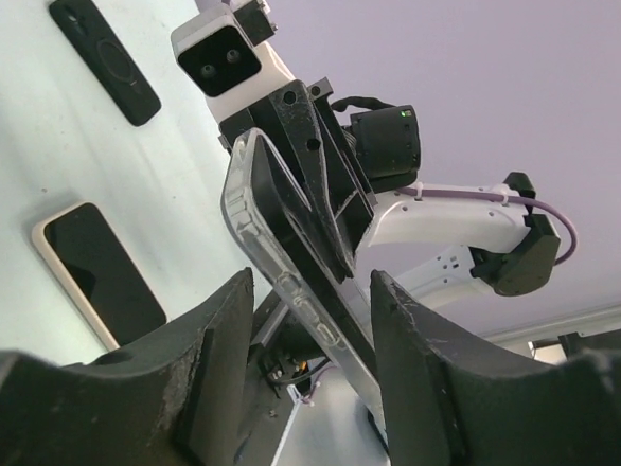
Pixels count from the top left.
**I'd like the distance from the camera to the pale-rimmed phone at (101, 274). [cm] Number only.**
37.7

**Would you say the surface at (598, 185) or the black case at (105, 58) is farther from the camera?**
surface at (598, 185)

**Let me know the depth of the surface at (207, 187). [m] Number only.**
0.623

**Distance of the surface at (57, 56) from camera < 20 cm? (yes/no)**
No.

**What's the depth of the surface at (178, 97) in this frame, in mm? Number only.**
626

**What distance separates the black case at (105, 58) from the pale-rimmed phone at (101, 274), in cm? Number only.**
26.6

